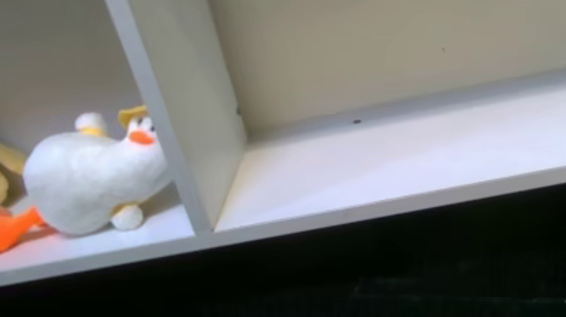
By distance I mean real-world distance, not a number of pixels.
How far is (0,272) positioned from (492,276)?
364mm

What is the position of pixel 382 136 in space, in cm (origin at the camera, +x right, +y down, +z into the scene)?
(8.8, -1.9, 40.8)

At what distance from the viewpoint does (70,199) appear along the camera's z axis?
355 mm

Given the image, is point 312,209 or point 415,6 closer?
point 312,209

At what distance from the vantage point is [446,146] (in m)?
0.357

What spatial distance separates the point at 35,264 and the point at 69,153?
0.281 feet

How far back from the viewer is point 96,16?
1.479ft

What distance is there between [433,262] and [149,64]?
0.837 ft

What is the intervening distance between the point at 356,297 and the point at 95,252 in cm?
19.6

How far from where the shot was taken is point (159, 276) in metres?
0.457

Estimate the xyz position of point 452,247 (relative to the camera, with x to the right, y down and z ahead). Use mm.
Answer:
(141, 74, 373)

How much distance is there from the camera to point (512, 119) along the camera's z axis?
0.372 metres

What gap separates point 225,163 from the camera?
15.13 inches

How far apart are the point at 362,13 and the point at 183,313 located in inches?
12.38

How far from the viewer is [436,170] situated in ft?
1.063

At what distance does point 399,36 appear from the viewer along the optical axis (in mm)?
452

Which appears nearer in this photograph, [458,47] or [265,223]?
[265,223]

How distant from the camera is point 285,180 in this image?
0.371m

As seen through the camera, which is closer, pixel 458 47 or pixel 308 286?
pixel 308 286

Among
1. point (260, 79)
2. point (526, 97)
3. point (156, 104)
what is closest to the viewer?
point (156, 104)

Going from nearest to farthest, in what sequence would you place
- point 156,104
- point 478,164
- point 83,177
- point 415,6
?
point 156,104, point 478,164, point 83,177, point 415,6

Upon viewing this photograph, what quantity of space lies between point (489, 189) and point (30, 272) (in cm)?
33.1

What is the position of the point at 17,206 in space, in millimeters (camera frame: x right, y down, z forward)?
(-248, 46, 466)
